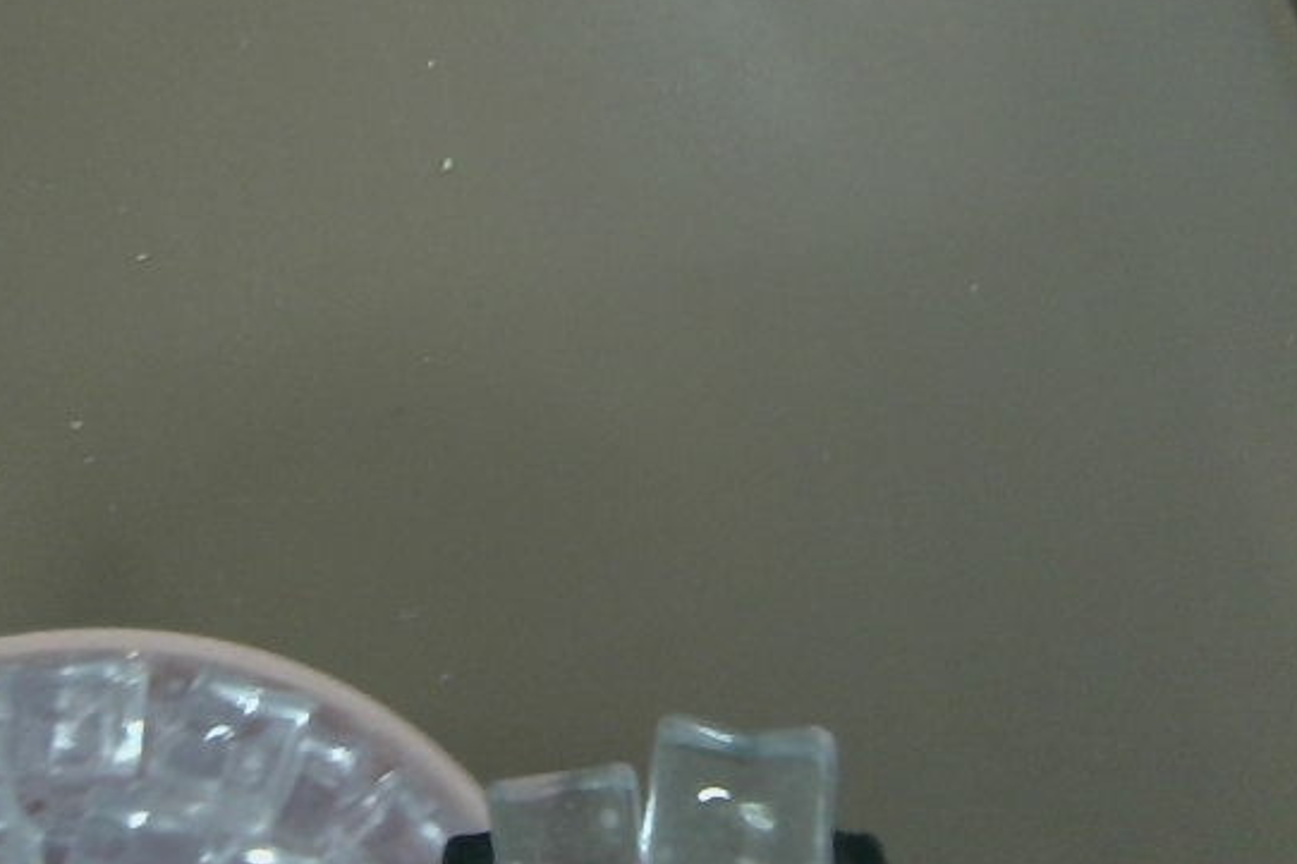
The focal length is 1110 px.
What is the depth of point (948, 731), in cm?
31.6
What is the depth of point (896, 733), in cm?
31.3
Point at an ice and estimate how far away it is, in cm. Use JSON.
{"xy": [573, 817], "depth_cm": 13.8}
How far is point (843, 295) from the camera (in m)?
0.352
